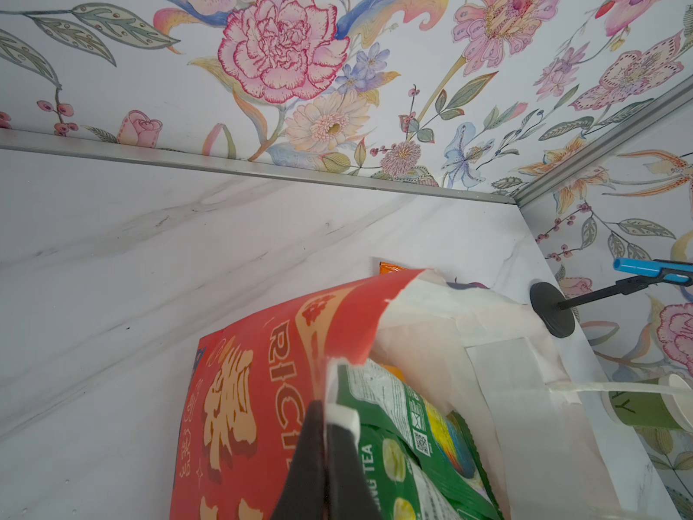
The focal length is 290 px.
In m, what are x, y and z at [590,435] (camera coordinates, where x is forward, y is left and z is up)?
(0.238, -0.184, -0.124)

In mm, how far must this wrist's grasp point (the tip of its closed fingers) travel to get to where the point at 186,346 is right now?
273

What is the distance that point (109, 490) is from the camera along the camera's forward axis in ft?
0.783

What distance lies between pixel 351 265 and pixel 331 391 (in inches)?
14.79

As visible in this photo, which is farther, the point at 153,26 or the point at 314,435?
the point at 153,26

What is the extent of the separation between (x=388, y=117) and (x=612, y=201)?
607mm

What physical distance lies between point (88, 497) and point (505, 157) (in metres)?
0.864

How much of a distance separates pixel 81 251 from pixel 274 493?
13.20 inches

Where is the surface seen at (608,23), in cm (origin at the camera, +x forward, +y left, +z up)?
(45.6, -38.8, 33.1)

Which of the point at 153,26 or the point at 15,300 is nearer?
the point at 15,300

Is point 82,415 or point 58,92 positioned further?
point 58,92

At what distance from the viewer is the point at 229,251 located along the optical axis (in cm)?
37.2

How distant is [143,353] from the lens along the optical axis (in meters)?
0.286

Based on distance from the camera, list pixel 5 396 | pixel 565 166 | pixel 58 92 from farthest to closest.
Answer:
pixel 565 166
pixel 58 92
pixel 5 396

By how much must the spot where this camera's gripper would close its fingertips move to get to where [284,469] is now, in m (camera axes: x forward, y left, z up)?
(0.001, 0.014, -0.017)

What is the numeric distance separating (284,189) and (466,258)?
1.273ft

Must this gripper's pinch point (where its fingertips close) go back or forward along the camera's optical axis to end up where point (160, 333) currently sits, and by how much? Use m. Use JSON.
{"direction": "forward", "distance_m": 0.204}

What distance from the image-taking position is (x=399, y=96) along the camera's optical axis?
464 millimetres

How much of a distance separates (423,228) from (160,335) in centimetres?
47.0

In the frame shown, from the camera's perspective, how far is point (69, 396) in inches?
9.77

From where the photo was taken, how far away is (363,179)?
0.585 m

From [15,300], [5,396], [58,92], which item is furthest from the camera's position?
[58,92]

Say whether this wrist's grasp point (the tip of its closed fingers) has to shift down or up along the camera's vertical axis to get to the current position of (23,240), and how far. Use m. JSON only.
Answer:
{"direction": "up", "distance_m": 0.067}

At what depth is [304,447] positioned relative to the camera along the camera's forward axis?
0.243 ft

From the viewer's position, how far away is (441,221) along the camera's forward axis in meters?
0.623

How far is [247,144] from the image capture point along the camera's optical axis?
44.3 centimetres

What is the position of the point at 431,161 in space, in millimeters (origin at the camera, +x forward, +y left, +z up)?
(640, -181, 200)
